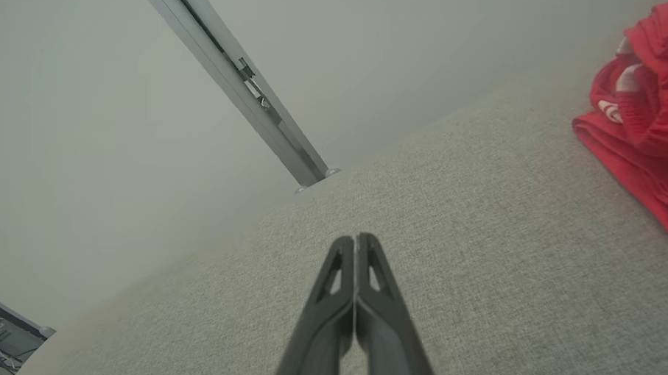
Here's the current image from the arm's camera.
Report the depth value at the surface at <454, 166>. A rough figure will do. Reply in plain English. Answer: Roughly 0.30 m from the viewpoint.
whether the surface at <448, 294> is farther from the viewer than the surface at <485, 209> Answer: Nope
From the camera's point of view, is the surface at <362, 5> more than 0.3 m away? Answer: Yep
